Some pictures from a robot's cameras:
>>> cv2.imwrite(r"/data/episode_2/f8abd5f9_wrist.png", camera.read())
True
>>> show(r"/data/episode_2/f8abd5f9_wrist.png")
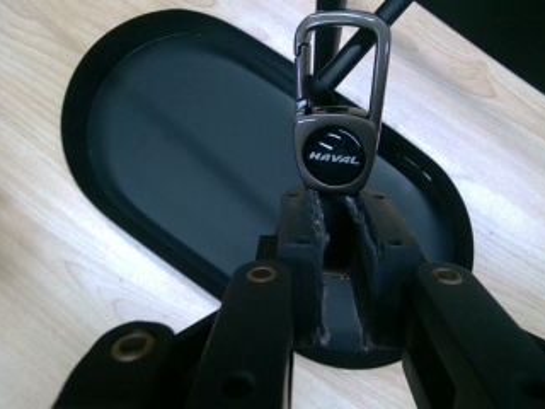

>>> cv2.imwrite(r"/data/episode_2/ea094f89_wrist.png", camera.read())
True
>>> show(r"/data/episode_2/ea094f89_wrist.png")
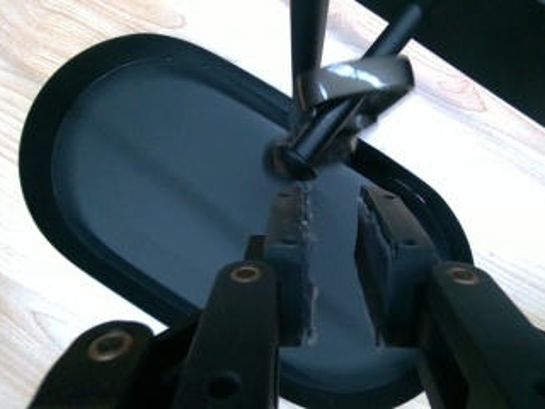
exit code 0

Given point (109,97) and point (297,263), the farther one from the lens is point (109,97).
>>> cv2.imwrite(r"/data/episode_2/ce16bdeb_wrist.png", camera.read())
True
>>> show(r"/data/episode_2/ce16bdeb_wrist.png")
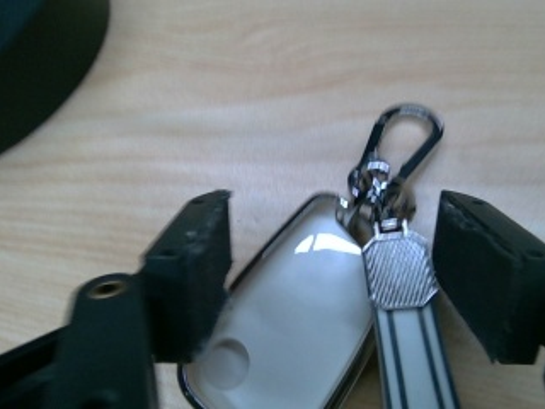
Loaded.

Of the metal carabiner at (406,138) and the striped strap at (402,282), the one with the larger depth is the metal carabiner.
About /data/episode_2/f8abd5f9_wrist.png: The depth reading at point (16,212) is 289 millimeters.
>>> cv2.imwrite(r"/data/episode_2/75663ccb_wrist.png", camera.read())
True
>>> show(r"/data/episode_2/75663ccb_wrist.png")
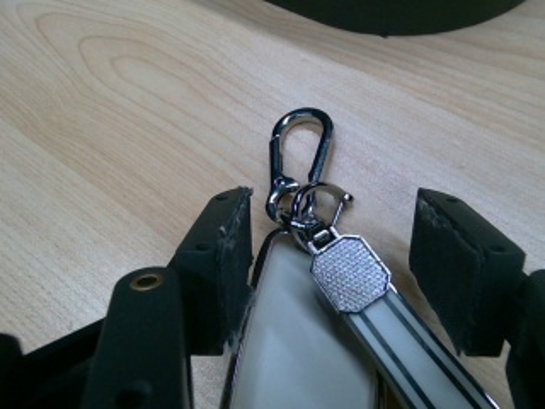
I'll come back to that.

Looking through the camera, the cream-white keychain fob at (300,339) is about 95 millimeters away.
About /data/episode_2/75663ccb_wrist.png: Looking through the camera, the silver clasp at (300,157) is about 130 millimeters away.
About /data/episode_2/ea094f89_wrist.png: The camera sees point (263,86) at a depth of 252 millimeters.
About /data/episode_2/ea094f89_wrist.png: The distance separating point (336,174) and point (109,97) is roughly 165 millimeters.
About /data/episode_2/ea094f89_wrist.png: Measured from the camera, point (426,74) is 255 millimeters away.
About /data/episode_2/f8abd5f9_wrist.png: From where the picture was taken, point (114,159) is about 283 millimeters away.
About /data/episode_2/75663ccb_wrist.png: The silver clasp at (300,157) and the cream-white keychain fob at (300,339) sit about 62 millimeters from each other.
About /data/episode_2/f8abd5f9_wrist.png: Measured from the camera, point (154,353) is 57 millimeters away.
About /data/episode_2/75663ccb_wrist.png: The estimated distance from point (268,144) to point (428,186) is 57 millimeters.
